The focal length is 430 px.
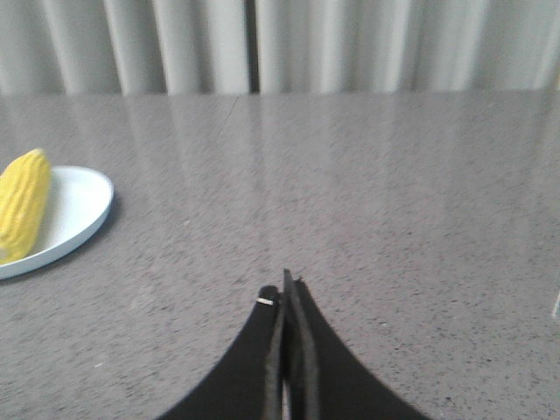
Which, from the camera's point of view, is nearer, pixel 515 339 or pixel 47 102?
pixel 515 339

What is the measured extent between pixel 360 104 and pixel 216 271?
454 millimetres

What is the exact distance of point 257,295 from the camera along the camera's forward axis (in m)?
0.358

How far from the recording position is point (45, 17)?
0.757 m

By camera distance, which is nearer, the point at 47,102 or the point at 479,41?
the point at 479,41

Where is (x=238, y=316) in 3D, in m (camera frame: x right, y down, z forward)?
(-0.030, 0.090, 0.334)

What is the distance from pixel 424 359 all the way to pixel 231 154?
1.216 feet

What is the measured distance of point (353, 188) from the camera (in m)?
0.492

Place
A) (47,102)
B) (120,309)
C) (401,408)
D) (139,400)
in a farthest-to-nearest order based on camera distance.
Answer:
(47,102) > (120,309) > (139,400) > (401,408)

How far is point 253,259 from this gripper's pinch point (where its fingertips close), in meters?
0.277

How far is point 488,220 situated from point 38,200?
0.447 meters

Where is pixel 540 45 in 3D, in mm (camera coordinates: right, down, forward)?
(428, -252, 707)

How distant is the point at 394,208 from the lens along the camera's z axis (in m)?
0.453

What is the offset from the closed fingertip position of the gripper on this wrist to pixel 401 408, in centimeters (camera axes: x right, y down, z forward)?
(1.5, -0.2, -5.4)

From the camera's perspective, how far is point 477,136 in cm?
59.3

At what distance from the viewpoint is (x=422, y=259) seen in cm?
38.2

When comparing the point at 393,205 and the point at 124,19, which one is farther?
the point at 124,19

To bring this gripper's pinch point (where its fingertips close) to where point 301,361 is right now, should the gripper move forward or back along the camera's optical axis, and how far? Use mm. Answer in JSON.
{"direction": "back", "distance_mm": 39}

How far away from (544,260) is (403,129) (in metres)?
0.300

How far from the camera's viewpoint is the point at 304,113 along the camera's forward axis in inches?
27.53

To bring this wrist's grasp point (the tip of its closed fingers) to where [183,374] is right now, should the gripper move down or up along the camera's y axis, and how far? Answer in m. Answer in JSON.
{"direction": "down", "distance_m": 0.085}

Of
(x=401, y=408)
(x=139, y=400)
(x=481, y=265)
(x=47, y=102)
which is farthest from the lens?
(x=47, y=102)

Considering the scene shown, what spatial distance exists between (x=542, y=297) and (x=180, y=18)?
67.0 cm

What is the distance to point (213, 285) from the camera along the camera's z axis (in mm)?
365

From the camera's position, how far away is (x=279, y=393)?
0.070 metres

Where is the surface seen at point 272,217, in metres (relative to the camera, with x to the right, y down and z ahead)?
(-0.005, 0.018, 0.448)

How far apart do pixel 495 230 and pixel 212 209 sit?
284 millimetres
